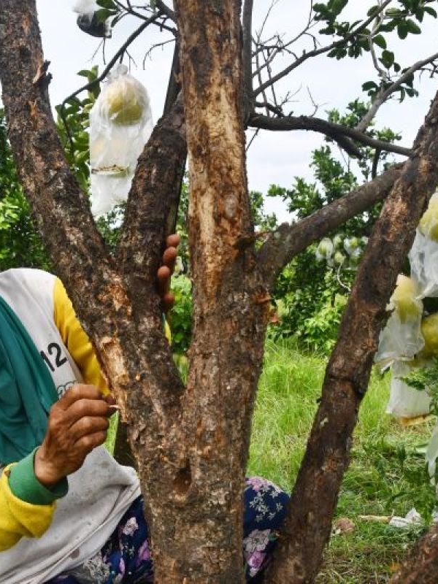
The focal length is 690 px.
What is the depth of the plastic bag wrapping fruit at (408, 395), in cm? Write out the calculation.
Endpoints: (404, 361), (404, 420)
Actual span ≈ 17.6 cm
Span in the image = 420 - 361 = 59 px
Depth = focal length × actual span / span in the image = 690 × 17.6 / 59 = 205.8 cm
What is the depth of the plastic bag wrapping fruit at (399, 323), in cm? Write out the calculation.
Endpoints: (409, 276), (383, 369)
Actual span ≈ 25.8 cm
Span in the image = √((409 - 383)² + (369 - 276)²) = 97 px
Depth = focal length × actual span / span in the image = 690 × 25.8 / 97 = 183.5 cm
